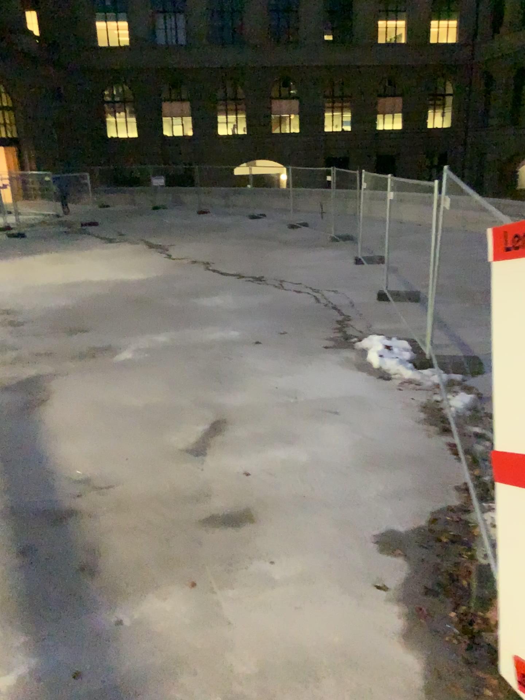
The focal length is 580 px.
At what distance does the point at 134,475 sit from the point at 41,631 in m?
1.49

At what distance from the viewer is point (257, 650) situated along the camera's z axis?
296cm

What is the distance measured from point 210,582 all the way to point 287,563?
480mm

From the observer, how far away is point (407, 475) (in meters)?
4.40

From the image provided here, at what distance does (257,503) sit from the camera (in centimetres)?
414

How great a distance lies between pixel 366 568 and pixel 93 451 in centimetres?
251

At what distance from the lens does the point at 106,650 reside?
2.97 metres

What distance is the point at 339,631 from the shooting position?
3053mm

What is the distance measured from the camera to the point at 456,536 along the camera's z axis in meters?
3.75

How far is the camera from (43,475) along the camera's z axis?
452cm

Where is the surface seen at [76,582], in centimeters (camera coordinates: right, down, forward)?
(-109, 141, 343)

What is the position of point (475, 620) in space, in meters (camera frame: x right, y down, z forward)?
(1.13, 1.46, 3.06)

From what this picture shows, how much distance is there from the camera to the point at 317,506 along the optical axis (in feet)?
13.4

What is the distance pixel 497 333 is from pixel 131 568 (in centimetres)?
250

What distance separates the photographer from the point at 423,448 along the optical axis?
4766mm

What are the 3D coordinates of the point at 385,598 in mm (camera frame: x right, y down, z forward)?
(695, 1435, 3258)
